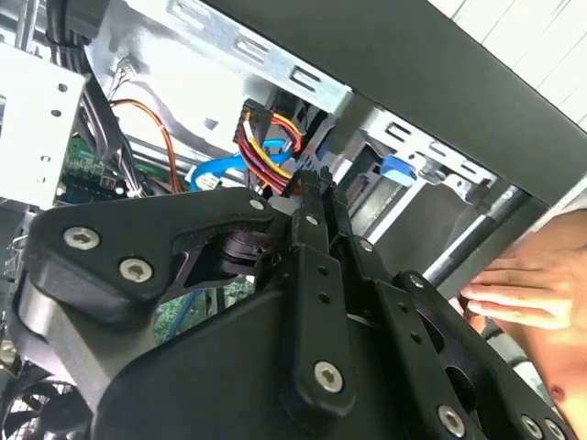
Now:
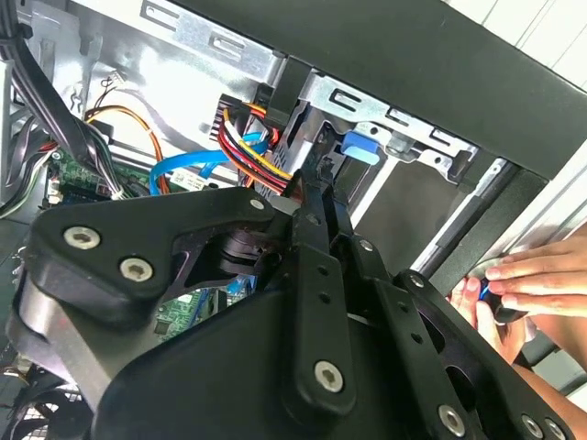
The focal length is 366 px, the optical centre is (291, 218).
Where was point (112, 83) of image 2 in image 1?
[125, 76]
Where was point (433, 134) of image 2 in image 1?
[463, 163]
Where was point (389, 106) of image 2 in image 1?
[433, 139]
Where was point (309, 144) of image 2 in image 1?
[349, 162]
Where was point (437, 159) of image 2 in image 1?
[459, 183]
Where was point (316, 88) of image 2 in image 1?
[375, 119]
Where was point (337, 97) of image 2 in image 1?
[391, 129]
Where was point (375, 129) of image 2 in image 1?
[413, 155]
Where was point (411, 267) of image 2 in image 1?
[423, 275]
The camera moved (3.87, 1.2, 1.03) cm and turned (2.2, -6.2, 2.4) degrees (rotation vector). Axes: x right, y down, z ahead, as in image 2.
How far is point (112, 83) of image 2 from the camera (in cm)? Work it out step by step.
Match in image 1: (125, 76)
Lens distortion: small
Without the rotation = (125, 76) rotated by (-2.2, 6.2, -2.4) degrees = (167, 103)
Disparity in x = 167 - 112 = 55 px
Pixels from centre = 167 - 291 = -124 px
Depth = (focal length * move right - pixels from centre * move ahead) / disparity = (366 * 3.87 - (-124) * 1.03) / 55 = (1416.42 - (-127.72)) / 55 = 1544.14 / 55 = 28.1 cm
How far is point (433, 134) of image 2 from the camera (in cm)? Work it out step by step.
Match in image 1: (463, 163)
Lens distortion: small
Without the rotation = (463, 163) rotated by (-2.2, 6.2, -2.4) degrees = (511, 166)
Disparity in x = 511 - 433 = 78 px
Pixels from centre = 511 - 291 = 220 px
Depth = (focal length * move right - pixels from centre * move ahead) / disparity = (366 * 3.87 - 220 * 1.03) / 78 = (1416.42 - 226.6) / 78 = 1189.82 / 78 = 15.3 cm
